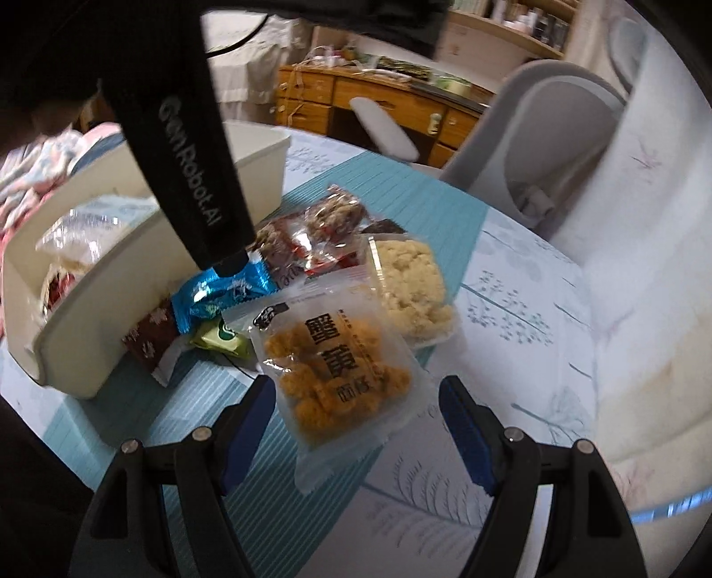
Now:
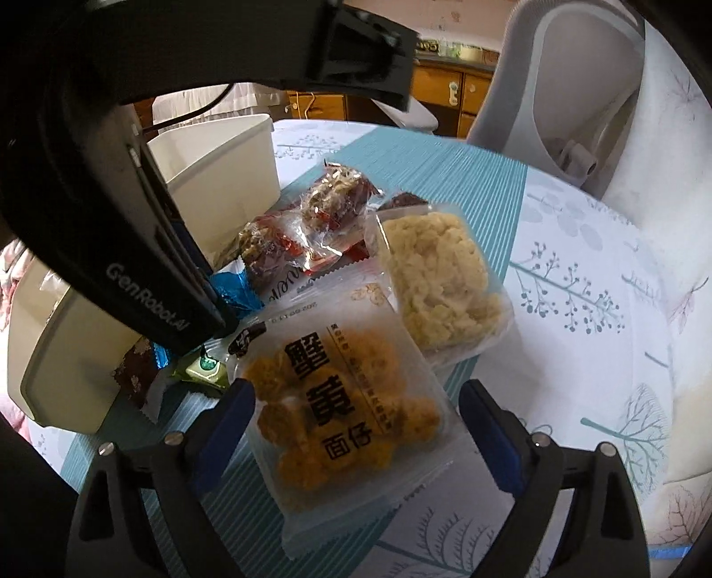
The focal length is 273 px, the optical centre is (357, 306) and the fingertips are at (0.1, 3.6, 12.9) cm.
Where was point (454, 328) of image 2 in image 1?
[417, 324]
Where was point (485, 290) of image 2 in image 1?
[441, 302]
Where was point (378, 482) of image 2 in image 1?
[370, 425]
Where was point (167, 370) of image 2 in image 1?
[184, 338]
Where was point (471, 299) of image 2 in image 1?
[430, 306]
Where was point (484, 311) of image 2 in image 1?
[439, 316]
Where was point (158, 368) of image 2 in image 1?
[176, 334]
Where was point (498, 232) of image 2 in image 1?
[455, 259]
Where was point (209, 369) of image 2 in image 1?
[227, 339]
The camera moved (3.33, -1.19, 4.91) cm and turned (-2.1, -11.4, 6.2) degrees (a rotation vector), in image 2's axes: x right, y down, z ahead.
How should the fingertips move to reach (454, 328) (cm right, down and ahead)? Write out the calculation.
Match in image 1: (417, 324)
Lens distortion: too large to triangulate
Depth ~ 12.9 cm
Right of the camera ~ 4.8 cm
Down from the camera ~ 1.1 cm
From the fingertips = (right, down, depth) - fingertips = (4.8, 1.1, 12.9) - (0.1, 3.6, 12.9) = (4.7, -2.5, 0.0) cm
Between the fingers? no
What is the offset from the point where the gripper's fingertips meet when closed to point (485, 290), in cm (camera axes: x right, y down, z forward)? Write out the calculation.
Match in image 1: (441, 302)
Lens distortion: too large to triangulate
Depth ~ 13.4 cm
Right of the camera ~ 6.8 cm
Down from the camera ~ -0.9 cm
From the fingertips = (right, down, depth) - fingertips = (6.8, -0.9, 13.4) - (0.1, 3.6, 12.9) = (6.7, -4.5, 0.5) cm
Between the fingers? no
